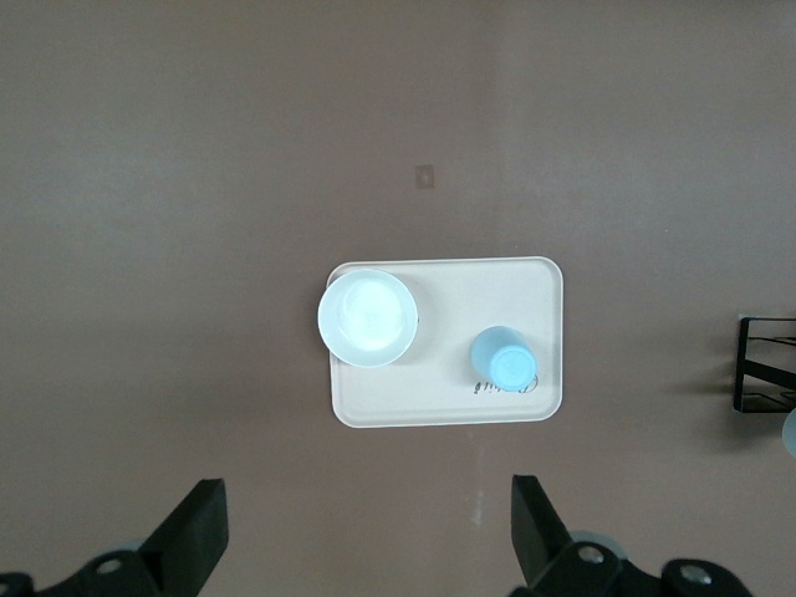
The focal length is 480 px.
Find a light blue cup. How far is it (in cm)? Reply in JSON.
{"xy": [501, 357], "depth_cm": 55.7}
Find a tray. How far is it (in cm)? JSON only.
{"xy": [432, 386], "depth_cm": 64.6}
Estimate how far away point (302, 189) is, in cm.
61.5
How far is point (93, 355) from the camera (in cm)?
63.3
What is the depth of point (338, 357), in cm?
59.1
